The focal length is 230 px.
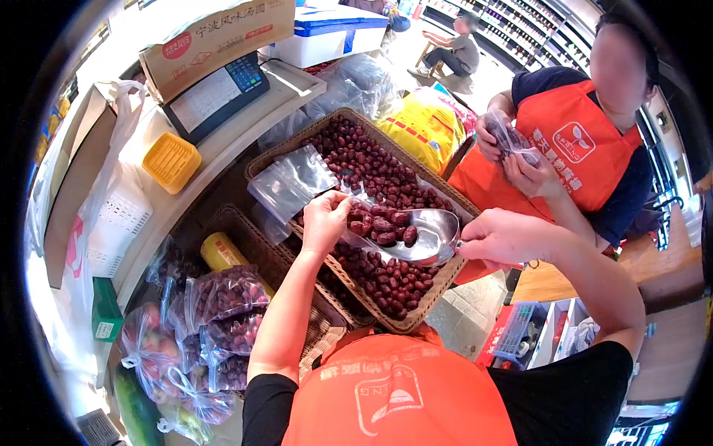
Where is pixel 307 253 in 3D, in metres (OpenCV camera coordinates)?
(-0.091, 0.020, 0.314)

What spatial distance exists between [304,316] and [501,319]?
1.464 metres

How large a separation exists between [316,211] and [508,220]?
0.257m

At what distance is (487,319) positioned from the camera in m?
1.351

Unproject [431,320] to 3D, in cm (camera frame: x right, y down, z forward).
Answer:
(36.1, 48.8, 129.4)

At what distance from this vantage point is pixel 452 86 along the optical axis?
186.0 centimetres

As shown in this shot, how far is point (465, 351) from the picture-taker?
126.2cm

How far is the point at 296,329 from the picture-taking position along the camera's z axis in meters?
0.296

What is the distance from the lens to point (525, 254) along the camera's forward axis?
19.4 cm

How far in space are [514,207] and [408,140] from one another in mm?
426

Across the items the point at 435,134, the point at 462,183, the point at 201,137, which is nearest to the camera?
the point at 201,137

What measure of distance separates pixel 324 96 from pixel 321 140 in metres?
0.182

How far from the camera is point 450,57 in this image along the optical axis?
5.306 ft

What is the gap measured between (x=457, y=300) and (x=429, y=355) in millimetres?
1232

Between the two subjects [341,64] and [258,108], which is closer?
[258,108]

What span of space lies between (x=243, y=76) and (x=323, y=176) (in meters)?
0.371

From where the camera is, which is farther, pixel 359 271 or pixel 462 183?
pixel 462 183

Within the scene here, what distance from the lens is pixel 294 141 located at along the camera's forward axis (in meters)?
0.573

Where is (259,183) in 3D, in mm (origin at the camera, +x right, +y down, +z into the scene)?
(-284, -141, 519)

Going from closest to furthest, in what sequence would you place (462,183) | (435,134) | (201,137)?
(201,137)
(462,183)
(435,134)

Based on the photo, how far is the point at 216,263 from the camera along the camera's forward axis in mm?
475

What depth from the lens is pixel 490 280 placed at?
1459mm

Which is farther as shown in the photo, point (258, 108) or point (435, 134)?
point (435, 134)
